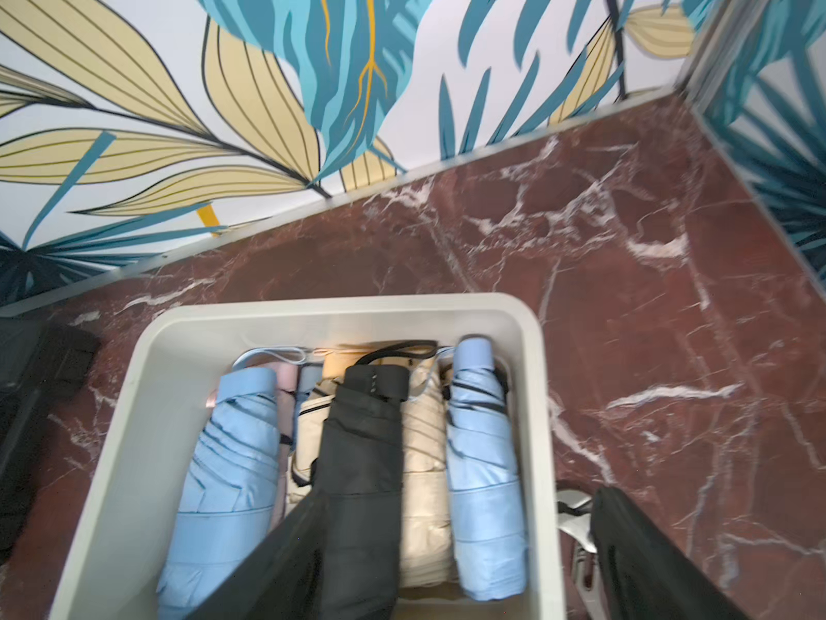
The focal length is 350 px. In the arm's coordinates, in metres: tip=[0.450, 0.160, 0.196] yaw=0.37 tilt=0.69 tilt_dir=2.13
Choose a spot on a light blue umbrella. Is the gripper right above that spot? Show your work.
Light blue umbrella: pixel (482, 470)
Going straight down, the gripper lands at: (496, 435)
Offset right in the picture ≈ -0.007 m
Offset up in the picture ≈ -0.019 m
Picture right, in the arm's axes = (cos(yaw), sin(yaw)) = (cos(0.37), sin(0.37)) = (0.932, 0.362)
Picture up, in the arm's axes = (-sin(yaw), cos(yaw)) = (-0.362, 0.932)
Move = offset right × picture right + offset up × picture up = -0.007 × (0.932, 0.362) + (-0.019) × (-0.362, 0.932) = (0.000, -0.020) m
New position = tip + move = (0.450, 0.160) + (0.000, -0.020) = (0.450, 0.140) m
Distance to move = √(0.000² + (-0.020)²) = 0.02000 m
Lined up (within 0.02 m)? 0.02000 ≥ 0.02, so no
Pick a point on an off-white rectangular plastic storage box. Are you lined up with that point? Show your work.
Off-white rectangular plastic storage box: pixel (193, 341)
Going straight down, the gripper lands at: (496, 435)
Offset right in the picture ≈ -0.195 m
Offset up in the picture ≈ 0.054 m
Picture right, in the arm's axes = (cos(yaw), sin(yaw)) = (cos(0.37), sin(0.37)) = (0.932, 0.362)
Picture up, in the arm's axes = (-sin(yaw), cos(yaw)) = (-0.362, 0.932)
Move = offset right × picture right + offset up × picture up = -0.195 × (0.932, 0.362) + 0.054 × (-0.362, 0.932) = (-0.201, -0.020) m
New position = tip + move = (0.450, 0.160) + (-0.201, -0.020) = (0.249, 0.140) m
Distance to move = √((-0.201)² + (-0.020)²) = 0.202 m
Lined up (within 0.02 m)? 0.202 ≥ 0.02, so no
